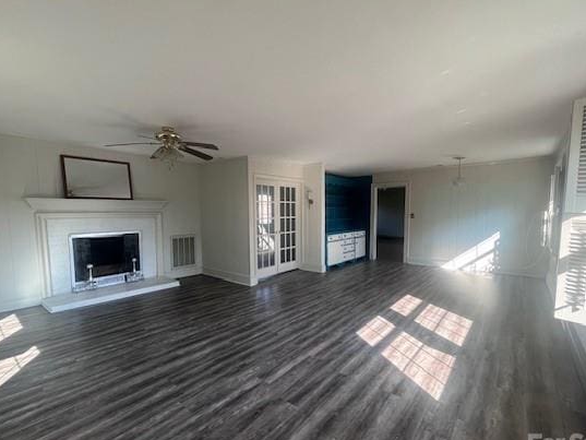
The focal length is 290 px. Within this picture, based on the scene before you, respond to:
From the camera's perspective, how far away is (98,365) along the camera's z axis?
8.64 ft

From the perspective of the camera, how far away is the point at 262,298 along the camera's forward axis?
4.62 m

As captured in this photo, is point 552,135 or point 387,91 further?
point 552,135

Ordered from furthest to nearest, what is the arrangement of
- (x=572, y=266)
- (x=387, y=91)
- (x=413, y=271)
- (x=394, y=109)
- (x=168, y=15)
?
(x=413, y=271)
(x=394, y=109)
(x=387, y=91)
(x=572, y=266)
(x=168, y=15)

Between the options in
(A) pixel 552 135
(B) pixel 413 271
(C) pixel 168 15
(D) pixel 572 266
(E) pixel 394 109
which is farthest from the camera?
(B) pixel 413 271

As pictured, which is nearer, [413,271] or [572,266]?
[572,266]

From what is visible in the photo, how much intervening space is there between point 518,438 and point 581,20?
2486 millimetres

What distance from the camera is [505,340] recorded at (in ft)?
10.2

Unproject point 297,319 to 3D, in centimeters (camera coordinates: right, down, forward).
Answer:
(6, 131, 370)

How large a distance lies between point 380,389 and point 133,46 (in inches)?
119

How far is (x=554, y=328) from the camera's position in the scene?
11.2 feet

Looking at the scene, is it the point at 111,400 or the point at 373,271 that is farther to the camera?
the point at 373,271

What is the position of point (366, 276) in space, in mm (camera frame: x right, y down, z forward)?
(1530, 1206, 5995)

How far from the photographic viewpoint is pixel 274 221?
20.1ft

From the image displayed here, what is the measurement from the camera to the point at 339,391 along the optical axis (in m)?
2.23

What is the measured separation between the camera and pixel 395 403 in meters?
2.08

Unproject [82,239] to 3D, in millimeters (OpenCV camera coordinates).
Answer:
(-3479, 340, 4747)

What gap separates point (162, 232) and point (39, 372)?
346 cm

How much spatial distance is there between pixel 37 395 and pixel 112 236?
3.32m

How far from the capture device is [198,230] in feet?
21.0

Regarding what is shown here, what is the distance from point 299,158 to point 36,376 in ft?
16.0

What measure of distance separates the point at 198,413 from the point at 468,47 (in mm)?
3080

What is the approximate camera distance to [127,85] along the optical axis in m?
2.45
